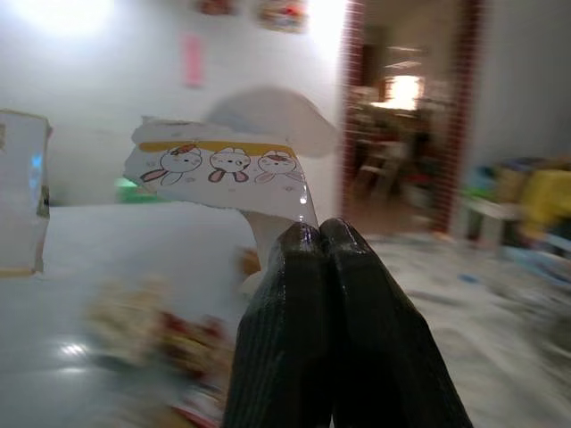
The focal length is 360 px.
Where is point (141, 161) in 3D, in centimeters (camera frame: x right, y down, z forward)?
(-5.5, -1.9, 13.9)

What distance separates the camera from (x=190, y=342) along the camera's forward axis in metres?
0.360

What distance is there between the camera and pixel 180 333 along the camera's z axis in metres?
0.370

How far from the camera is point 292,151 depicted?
142 millimetres

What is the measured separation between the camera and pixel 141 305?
0.406 metres

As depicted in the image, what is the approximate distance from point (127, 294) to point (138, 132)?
0.335 m

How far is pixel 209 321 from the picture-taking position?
402 mm

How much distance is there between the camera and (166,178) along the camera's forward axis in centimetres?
13.1

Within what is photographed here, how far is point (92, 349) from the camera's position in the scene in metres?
0.389

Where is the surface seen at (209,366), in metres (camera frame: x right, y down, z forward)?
(-0.072, 0.149, 0.345)

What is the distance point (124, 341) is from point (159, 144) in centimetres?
30.4

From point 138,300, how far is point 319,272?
39.9cm

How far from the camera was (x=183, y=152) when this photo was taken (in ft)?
0.463

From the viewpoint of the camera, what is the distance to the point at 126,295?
428 millimetres

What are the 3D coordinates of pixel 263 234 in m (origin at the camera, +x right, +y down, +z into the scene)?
(-0.007, 0.008, 0.118)
